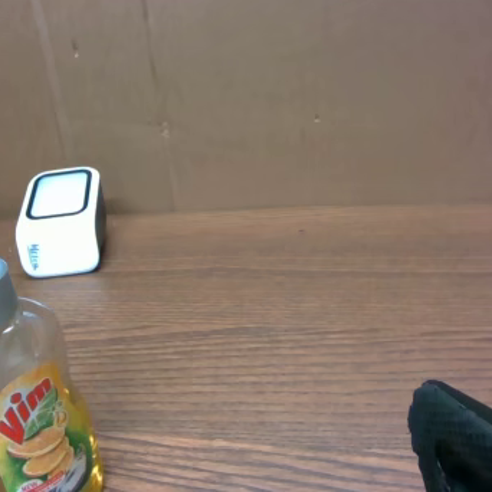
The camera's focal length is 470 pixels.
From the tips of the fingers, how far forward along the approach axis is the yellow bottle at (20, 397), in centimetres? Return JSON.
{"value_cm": 9.8}
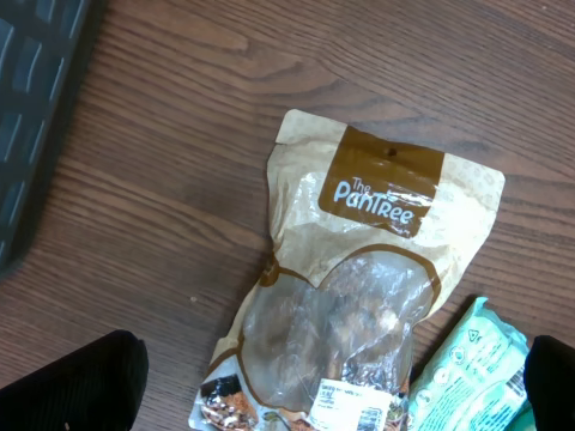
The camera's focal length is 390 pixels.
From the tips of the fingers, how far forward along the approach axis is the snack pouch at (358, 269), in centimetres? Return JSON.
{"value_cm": 13.7}
